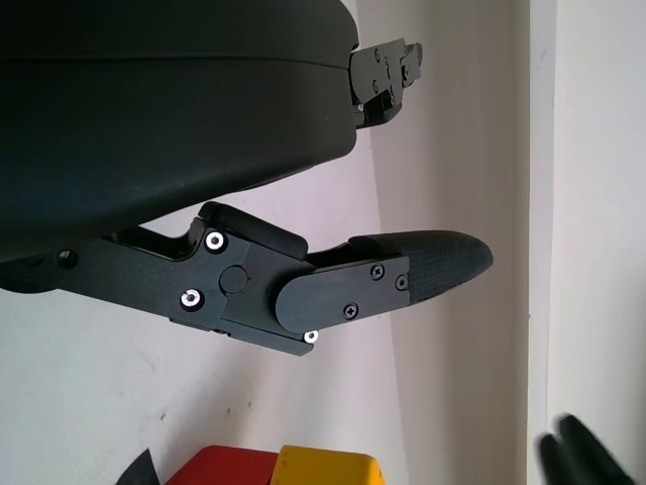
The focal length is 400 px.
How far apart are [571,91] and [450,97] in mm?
93

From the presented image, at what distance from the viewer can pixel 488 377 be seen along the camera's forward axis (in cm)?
40.5

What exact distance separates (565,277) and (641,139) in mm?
127

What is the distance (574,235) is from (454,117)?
14.8 centimetres

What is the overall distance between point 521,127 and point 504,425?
0.305 meters

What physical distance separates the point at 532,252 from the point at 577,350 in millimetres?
127

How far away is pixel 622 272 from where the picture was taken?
1.146 ft

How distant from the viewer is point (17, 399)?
4.54 inches

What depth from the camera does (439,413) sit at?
0.447 meters

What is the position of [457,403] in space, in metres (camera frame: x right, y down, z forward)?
(0.149, 0.181, 0.433)

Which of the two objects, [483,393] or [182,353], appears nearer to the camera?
[182,353]

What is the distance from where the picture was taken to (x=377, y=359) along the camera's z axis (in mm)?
383

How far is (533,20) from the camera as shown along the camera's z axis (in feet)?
0.926

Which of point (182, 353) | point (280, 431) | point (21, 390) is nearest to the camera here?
point (21, 390)

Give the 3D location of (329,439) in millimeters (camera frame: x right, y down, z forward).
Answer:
(6, 148, 292)

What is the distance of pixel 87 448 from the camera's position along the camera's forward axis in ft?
0.437

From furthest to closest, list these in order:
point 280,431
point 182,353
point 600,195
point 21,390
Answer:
point 600,195 → point 280,431 → point 182,353 → point 21,390

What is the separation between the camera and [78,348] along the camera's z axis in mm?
131

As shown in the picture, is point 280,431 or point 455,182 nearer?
point 280,431

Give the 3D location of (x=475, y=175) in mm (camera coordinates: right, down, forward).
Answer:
(138, -57, 355)

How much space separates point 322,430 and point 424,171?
0.242 m

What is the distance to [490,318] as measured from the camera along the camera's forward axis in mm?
383
